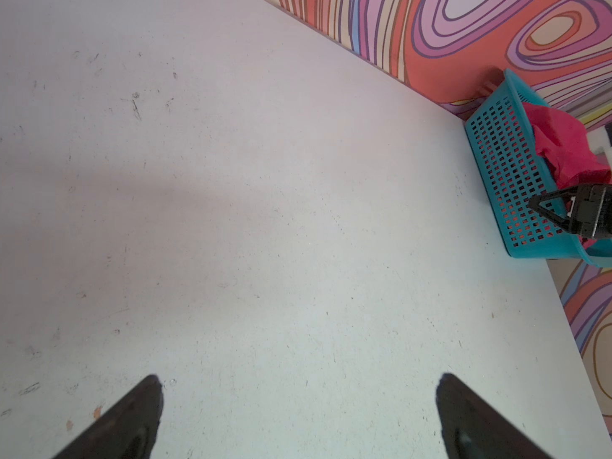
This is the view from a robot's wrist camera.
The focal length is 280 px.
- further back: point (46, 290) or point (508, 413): point (508, 413)
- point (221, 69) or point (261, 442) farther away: point (221, 69)
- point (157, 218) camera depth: 20.3 centimetres
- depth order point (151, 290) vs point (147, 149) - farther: point (147, 149)
